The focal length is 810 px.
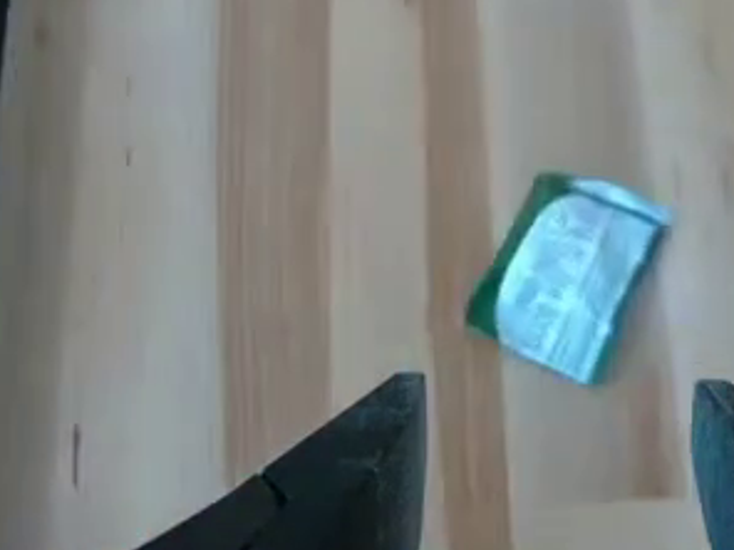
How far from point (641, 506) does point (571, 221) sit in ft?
0.244

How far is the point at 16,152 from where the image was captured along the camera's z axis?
0.245 metres

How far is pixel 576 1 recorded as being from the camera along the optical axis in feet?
0.739

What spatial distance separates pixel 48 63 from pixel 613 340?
0.181m

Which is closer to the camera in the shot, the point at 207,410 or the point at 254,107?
the point at 207,410

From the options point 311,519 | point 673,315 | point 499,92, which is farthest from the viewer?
point 499,92

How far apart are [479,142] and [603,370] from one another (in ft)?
0.232

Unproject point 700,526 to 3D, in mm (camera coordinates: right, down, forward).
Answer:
(79, 60, 181)

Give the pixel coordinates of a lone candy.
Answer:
(566,276)

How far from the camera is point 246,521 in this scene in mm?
69

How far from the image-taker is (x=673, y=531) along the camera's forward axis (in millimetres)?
182

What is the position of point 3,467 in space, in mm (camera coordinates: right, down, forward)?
(-90, 49, 219)

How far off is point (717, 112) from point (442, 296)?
0.091 metres

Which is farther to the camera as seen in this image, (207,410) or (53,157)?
(53,157)

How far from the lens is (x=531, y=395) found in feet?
0.649

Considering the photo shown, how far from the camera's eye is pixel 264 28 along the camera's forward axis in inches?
9.51

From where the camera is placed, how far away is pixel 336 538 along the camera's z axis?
0.066 m

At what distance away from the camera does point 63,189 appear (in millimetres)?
239
